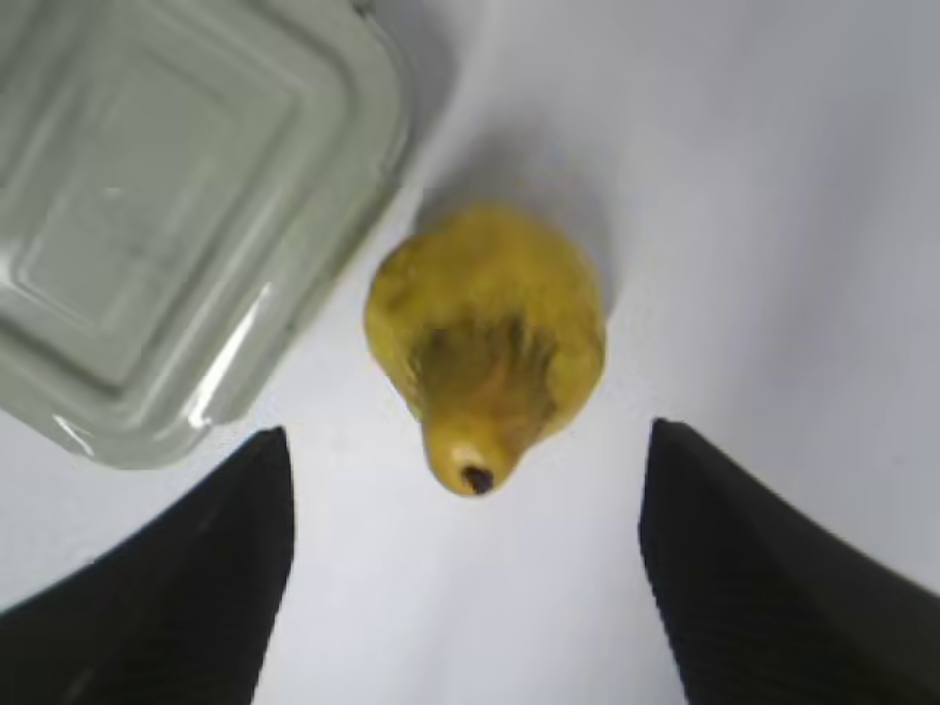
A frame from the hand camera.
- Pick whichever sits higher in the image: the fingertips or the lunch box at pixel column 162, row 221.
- The lunch box at pixel column 162, row 221 is higher in the image.
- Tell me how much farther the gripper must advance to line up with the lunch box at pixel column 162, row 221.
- Around 0.080 metres forward.
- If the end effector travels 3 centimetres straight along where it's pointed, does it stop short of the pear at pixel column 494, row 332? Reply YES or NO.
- YES
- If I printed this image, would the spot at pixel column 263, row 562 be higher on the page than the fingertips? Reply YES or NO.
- NO.
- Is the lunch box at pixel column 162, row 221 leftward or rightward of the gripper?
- The lunch box at pixel column 162, row 221? left.
